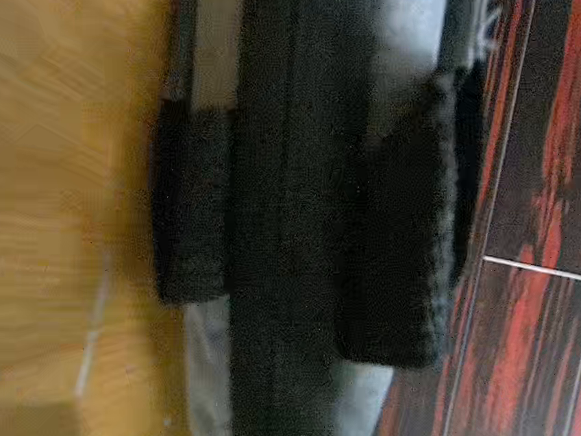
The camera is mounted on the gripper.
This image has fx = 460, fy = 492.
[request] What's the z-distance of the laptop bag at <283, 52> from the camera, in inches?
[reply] 3.4 inches
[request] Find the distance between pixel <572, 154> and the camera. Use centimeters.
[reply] 51.1 centimeters
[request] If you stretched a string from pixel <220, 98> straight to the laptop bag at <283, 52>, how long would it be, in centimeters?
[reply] 1.5 centimeters
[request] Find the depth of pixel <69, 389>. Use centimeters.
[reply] 8.9 centimeters
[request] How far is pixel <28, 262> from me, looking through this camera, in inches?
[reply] 2.9 inches
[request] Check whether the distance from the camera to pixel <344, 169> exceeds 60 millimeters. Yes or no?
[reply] yes
